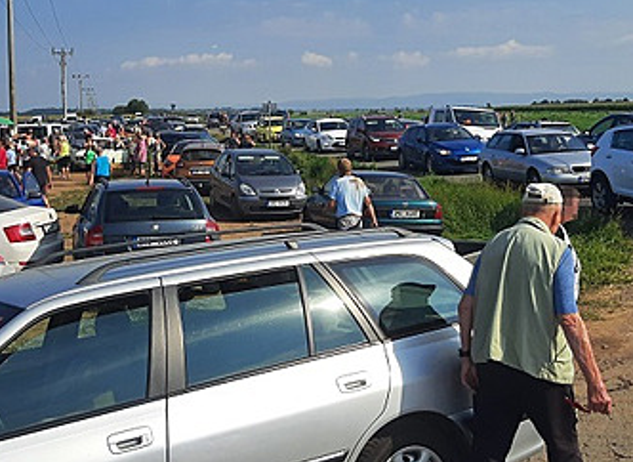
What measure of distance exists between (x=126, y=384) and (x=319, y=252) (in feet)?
3.99

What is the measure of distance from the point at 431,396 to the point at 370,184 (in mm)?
10316

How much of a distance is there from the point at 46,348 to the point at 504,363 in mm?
2072

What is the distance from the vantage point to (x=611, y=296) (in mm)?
10399

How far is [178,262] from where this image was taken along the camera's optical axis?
419 cm

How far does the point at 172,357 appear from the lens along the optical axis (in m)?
3.75

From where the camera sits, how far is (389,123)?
34.9 meters

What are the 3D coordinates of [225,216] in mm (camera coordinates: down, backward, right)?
(-328, -19711, -2072)

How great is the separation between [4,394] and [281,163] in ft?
54.2

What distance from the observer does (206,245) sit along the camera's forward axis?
15.4ft

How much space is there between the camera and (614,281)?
11140 mm

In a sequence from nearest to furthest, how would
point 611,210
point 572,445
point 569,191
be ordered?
point 572,445 < point 569,191 < point 611,210

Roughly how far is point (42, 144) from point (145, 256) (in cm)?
3051

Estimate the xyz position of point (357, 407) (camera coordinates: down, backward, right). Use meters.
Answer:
(0.82, -4.04, 0.19)

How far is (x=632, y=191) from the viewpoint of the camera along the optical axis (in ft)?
52.5

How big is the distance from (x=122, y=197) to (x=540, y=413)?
7192 millimetres

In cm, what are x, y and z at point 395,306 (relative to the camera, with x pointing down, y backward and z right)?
(38, -444, 40)

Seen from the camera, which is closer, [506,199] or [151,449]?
[151,449]

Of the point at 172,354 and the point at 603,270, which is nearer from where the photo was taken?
the point at 172,354

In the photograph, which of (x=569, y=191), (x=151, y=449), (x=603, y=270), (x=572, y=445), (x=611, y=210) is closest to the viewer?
(x=151, y=449)

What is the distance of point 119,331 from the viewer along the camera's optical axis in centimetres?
375

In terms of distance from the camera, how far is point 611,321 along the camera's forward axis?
30.4 feet

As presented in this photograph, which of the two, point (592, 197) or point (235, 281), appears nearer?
point (235, 281)
